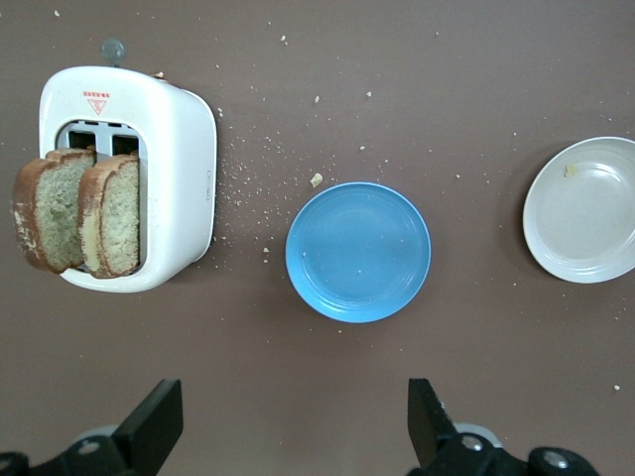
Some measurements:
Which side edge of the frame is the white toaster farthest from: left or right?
Right

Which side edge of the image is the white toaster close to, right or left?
Left

